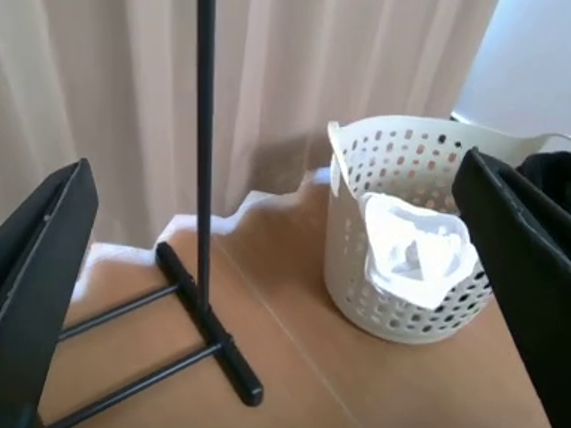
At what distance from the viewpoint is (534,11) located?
124.8cm

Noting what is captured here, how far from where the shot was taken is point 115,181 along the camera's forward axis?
0.959m

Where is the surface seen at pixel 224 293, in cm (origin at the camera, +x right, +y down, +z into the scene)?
(-13.7, 17.3, 108.3)

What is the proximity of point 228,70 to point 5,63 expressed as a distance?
406 mm

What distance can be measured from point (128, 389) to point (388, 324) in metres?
0.505

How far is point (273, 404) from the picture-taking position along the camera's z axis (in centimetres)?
91.7

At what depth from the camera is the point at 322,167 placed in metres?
1.379

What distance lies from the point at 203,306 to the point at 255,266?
202 mm

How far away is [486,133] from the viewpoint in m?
1.055

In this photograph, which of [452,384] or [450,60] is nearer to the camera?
[452,384]

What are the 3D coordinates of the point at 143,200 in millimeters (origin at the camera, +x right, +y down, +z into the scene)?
(-296, -29, 1001)

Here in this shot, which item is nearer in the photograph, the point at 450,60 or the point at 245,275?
the point at 245,275

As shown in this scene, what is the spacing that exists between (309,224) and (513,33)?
729 millimetres

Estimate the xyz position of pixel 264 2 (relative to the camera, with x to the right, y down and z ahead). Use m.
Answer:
(-0.040, -0.395, 0.894)

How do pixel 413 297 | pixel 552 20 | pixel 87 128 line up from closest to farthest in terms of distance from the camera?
1. pixel 413 297
2. pixel 87 128
3. pixel 552 20

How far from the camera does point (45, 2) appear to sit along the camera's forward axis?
690mm

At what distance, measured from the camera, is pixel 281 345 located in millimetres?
1009

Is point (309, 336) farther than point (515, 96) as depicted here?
No

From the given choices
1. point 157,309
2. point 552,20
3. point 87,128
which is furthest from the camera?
point 552,20

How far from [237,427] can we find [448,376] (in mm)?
427

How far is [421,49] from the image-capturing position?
127.3 centimetres

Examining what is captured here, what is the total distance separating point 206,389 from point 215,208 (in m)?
0.427

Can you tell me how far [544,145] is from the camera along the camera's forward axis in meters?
0.968
